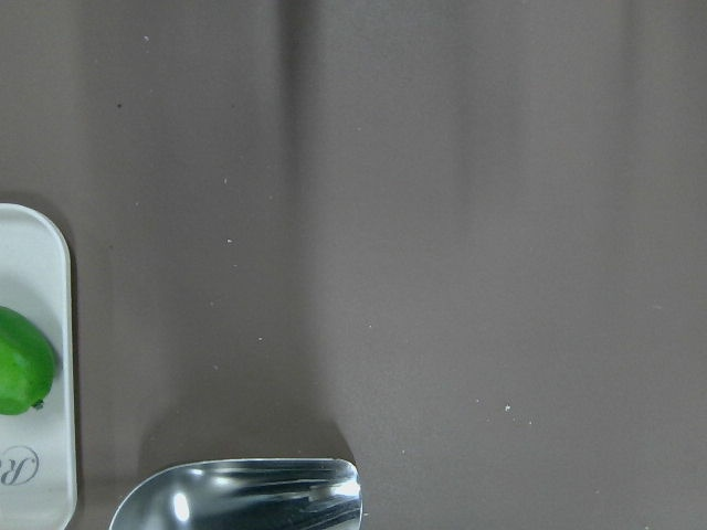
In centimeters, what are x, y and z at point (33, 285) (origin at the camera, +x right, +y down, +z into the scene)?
(-20.0, 1.4, 31.8)

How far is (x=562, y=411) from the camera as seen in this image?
1.036 ft

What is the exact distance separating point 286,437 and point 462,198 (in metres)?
0.185

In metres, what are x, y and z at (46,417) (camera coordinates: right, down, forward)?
(-0.197, 0.099, 0.326)

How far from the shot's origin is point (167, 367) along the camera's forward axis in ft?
1.059

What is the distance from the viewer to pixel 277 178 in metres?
0.308

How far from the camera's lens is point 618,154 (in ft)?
0.980

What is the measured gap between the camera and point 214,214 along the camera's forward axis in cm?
31.2

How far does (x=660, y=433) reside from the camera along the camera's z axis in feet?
1.032

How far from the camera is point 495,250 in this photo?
30.7 cm

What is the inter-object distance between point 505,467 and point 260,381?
0.163m

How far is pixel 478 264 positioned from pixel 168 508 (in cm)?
23.5

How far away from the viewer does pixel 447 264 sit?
1.015ft

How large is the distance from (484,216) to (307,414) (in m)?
0.164

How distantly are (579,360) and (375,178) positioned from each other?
16.7cm

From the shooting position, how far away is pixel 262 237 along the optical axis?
1.025 ft

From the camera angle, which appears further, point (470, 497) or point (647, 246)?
point (470, 497)

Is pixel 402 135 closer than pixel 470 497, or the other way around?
pixel 402 135

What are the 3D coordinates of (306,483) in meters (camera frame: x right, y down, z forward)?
(-0.030, 0.136, 0.316)

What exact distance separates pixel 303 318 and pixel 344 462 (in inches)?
3.65
